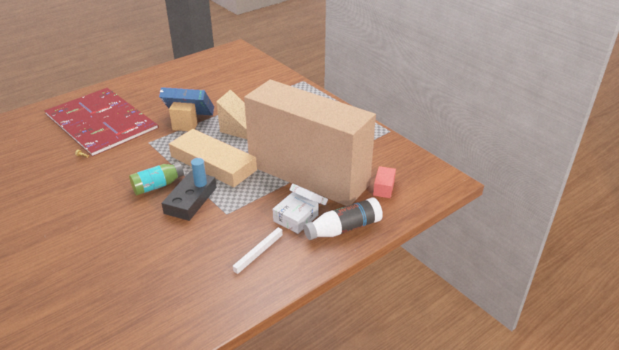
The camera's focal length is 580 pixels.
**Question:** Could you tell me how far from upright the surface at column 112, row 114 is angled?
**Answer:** 90 deg

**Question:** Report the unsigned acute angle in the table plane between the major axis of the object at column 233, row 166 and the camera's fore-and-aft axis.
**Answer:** 54 deg

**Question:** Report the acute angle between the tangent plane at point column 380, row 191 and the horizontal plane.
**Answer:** 90 deg

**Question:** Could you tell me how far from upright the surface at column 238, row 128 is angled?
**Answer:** 1 deg

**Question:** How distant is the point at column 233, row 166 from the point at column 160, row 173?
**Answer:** 14.7 centimeters

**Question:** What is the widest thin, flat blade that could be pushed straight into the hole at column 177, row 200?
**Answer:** 1.9 centimeters

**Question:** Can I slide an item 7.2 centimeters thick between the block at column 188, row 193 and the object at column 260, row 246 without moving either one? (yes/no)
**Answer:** Yes

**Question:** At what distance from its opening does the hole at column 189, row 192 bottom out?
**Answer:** 0.4 centimeters

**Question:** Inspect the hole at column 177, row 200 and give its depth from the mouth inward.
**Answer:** 0.4 centimeters

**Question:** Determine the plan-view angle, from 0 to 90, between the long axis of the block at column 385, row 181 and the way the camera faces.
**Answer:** 15 deg

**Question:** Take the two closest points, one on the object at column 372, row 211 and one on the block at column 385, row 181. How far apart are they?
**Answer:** 5.0 centimeters

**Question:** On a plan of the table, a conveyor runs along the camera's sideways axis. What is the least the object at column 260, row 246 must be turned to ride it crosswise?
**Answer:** 37 deg

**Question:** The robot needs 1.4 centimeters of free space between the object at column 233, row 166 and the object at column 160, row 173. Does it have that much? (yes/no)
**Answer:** Yes

